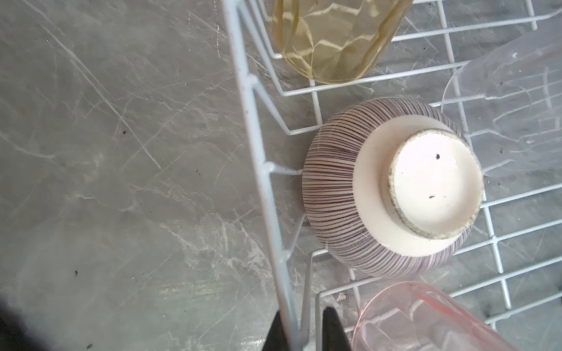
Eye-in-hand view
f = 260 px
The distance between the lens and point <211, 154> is 0.20 m.
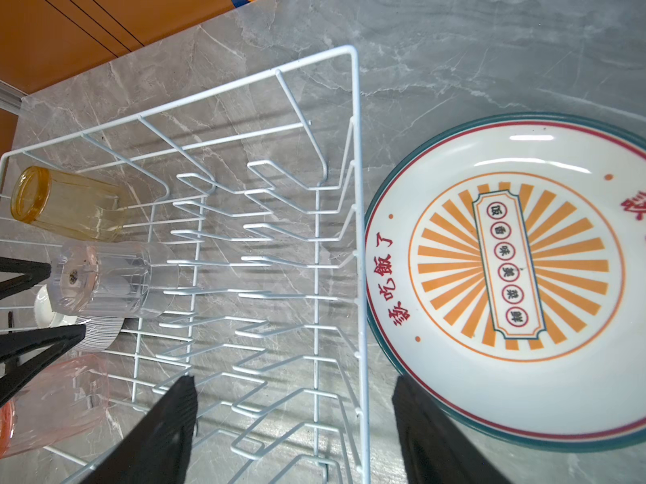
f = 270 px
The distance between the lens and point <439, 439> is 0.07 m.
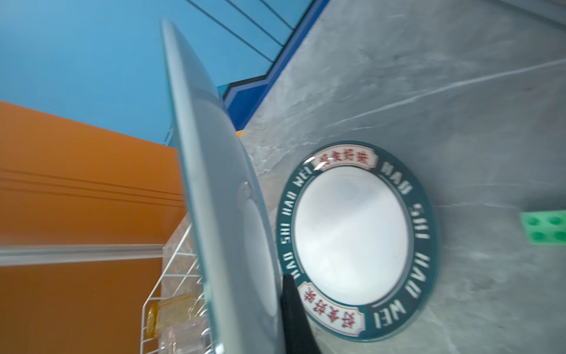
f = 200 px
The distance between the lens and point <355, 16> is 0.31 m.
